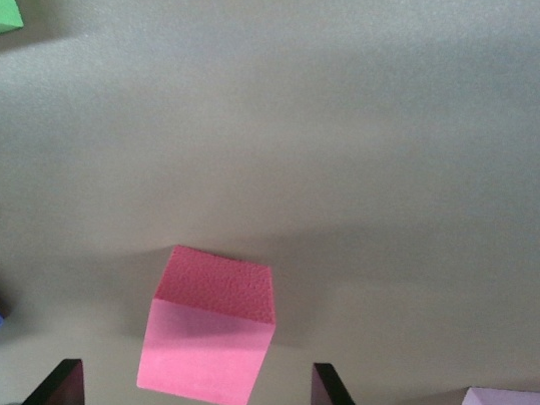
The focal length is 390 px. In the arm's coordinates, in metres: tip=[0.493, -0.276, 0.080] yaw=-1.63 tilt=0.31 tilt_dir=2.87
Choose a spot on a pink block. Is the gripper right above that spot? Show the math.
Pink block: at (211, 319)
Where the gripper would land: (205, 338)
Gap right in the picture: about 0.003 m
Gap up in the picture: about 0.012 m
Picture right, in the arm's axes = (cos(yaw), sin(yaw)) = (cos(-1.63), sin(-1.63)) = (-0.059, -0.998)
Picture up, in the arm's axes = (-sin(yaw), cos(yaw)) = (0.998, -0.059)
Move = gap right * picture right + gap up * picture up = 0.003 * (-0.059, -0.998) + 0.012 * (0.998, -0.059) = (0.012, -0.004) m
New position = tip + move = (0.493, -0.276) + (0.012, -0.004) = (0.505, -0.280) m
Length of the move = sqrt(0.012^2 + (-0.004)^2) = 0.013 m
Lined up (within 0.02 m)? 0.013 < 0.02, so yes
